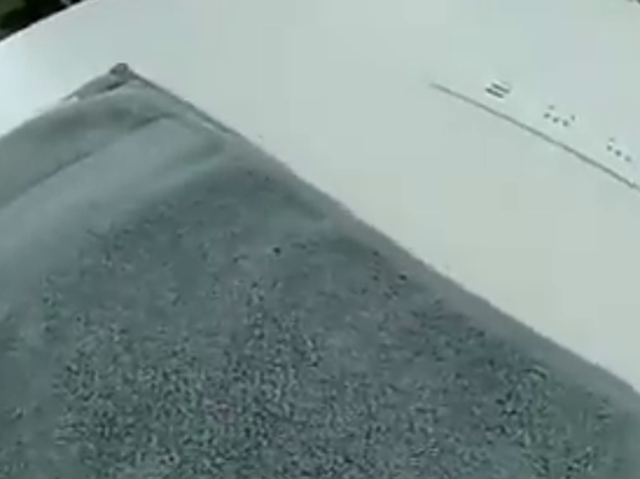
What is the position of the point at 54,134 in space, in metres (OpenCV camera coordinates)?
(-0.160, -0.071, 0.267)

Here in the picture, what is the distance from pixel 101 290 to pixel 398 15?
341mm

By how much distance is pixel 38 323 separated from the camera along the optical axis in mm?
165

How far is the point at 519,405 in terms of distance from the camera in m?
0.132

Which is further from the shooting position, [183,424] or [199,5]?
[199,5]

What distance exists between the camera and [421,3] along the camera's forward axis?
1.413 ft

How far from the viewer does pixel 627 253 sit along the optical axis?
0.638 ft

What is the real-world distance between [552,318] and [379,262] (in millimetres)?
68

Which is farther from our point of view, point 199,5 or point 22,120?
point 199,5

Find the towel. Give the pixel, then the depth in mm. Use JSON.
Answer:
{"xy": [195, 386], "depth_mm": 144}

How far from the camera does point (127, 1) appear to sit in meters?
0.473

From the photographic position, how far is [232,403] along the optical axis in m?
0.141

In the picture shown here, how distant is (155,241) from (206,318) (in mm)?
49

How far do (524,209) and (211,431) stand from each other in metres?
0.163

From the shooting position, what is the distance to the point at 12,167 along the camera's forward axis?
247 mm

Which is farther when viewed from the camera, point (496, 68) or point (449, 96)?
point (496, 68)

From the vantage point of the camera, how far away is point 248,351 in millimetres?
153

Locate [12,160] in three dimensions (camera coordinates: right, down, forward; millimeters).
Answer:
(-181, -57, 253)
